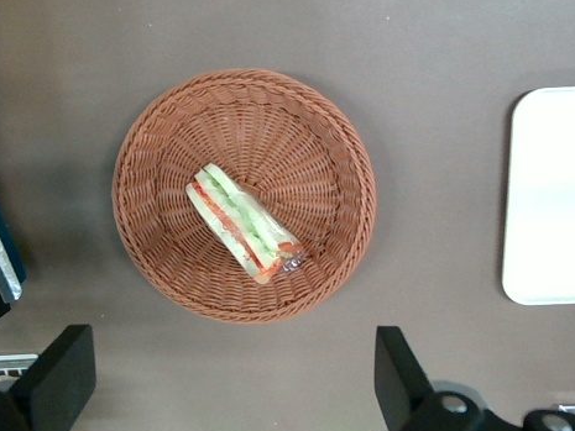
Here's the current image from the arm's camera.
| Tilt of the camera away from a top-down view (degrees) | 18 |
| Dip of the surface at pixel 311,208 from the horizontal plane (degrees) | 4 |
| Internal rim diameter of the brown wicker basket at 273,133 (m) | 0.27 |
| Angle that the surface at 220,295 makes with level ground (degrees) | 55 |
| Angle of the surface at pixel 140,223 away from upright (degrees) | 28 |
